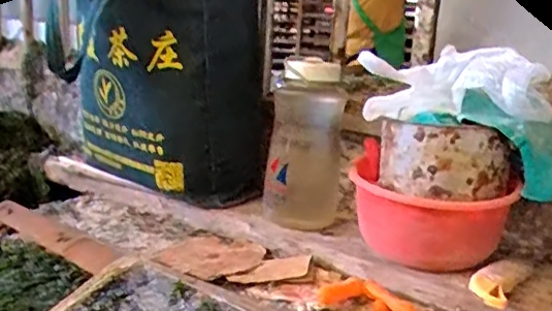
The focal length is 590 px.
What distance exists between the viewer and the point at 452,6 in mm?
693

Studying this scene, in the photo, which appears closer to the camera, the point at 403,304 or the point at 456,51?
the point at 403,304

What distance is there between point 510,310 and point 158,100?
1.591 ft

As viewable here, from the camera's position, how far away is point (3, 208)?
795 mm

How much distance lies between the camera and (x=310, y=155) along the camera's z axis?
0.707m

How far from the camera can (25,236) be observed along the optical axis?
74.7 centimetres

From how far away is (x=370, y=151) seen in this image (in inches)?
27.16

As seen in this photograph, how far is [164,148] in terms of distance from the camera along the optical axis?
760 mm

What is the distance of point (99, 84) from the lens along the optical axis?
788 mm

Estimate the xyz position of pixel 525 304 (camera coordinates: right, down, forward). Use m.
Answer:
(0.242, 0.144, 0.569)

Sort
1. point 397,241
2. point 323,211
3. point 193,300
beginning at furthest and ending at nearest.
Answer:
point 323,211 > point 397,241 > point 193,300

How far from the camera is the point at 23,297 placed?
0.608 m

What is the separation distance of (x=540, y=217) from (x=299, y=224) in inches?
11.03

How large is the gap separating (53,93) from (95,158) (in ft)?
1.308

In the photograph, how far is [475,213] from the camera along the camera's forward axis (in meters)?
0.579

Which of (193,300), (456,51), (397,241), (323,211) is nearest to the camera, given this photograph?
(193,300)

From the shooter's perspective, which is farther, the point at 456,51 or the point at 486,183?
the point at 456,51

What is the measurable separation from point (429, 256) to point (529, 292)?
3.95 inches

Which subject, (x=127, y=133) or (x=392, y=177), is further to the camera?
(x=127, y=133)

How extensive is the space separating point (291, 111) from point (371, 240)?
18.2cm

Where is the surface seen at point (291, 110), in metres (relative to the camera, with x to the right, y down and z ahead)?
(0.019, -0.055, 0.704)

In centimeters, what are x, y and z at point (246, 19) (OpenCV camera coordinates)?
(-3.9, -17.8, 76.5)

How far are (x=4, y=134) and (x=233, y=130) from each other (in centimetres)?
51.9
